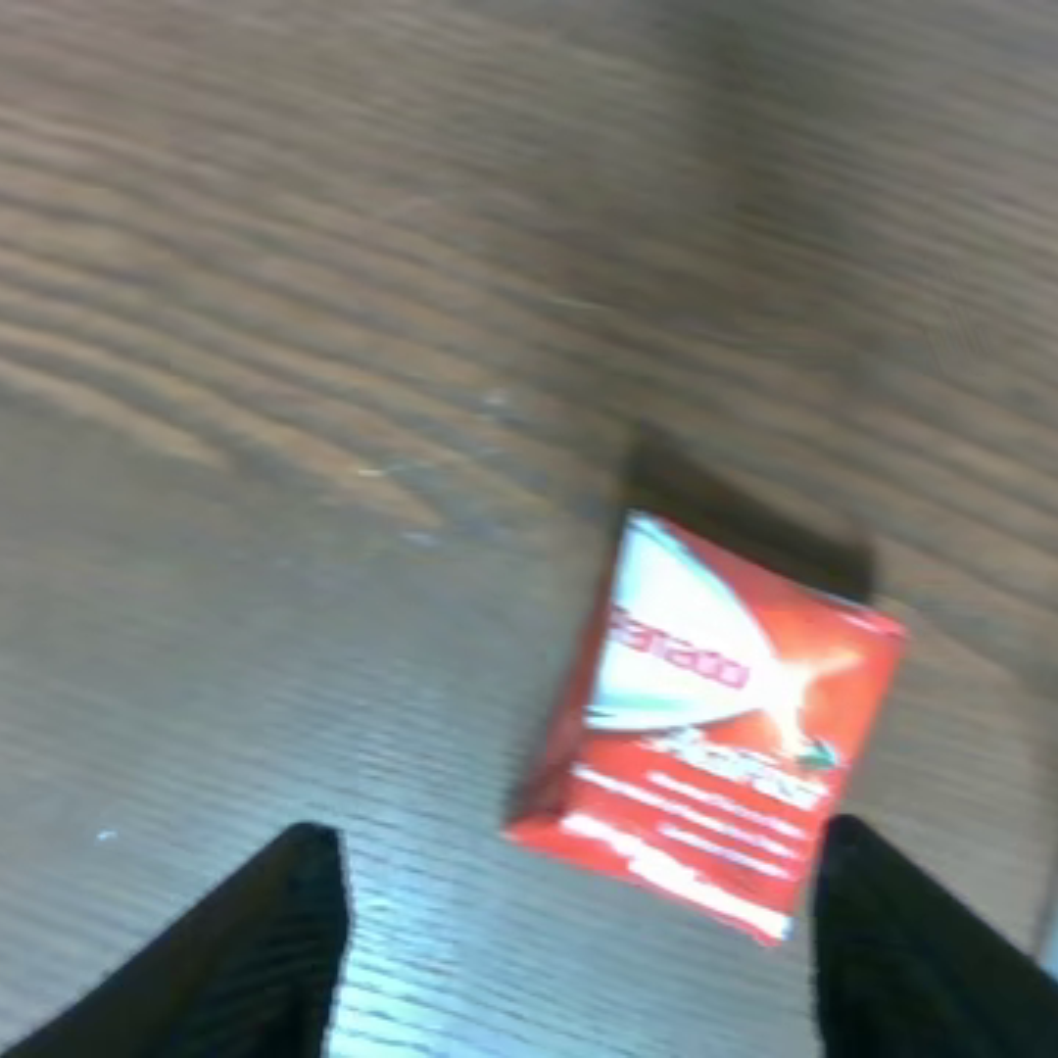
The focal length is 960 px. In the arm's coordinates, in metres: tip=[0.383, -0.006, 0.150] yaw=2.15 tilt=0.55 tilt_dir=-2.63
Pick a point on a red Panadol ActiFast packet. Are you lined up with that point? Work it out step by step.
Red Panadol ActiFast packet: pixel (733, 665)
Going straight down, the gripper lands at: (524, 712)
Offset right in the image ≈ 0.048 m
Offset up in the image ≈ 0.014 m
Image right, in the arm's axes = (cos(yaw), sin(yaw)) = (cos(2.15), sin(2.15)) = (-0.547, 0.837)
Image up, in the arm's axes = (-sin(yaw), cos(yaw)) = (-0.837, -0.547)
Move = offset right × image right + offset up × image up = 0.048 × (-0.547, 0.837) + 0.014 × (-0.837, -0.547) = (-0.038, 0.033) m
Target = tip + move = (0.383, -0.006) + (-0.038, 0.033) = (0.345, 0.027) m
Length of the move = √((-0.038)² + 0.033²) = 0.050 m
Lined up (within 0.02 m)? 0.050 ≥ 0.02, so no
